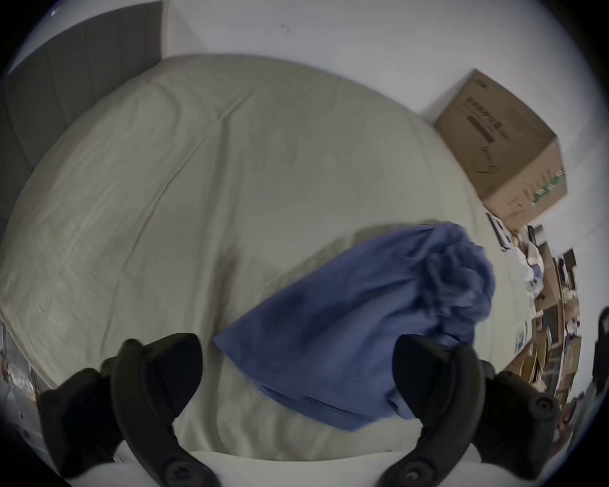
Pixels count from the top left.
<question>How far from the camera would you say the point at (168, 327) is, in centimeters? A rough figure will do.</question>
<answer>14</answer>
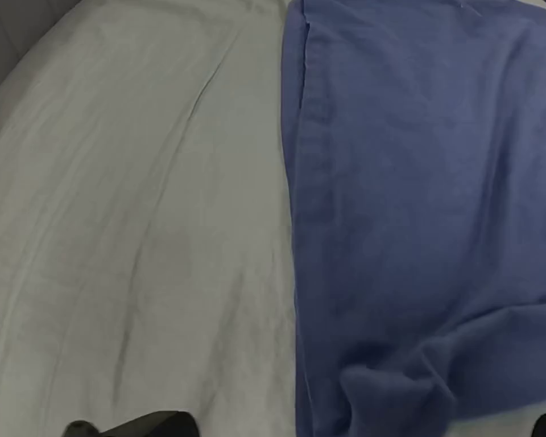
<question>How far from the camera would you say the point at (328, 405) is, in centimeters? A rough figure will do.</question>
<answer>13</answer>
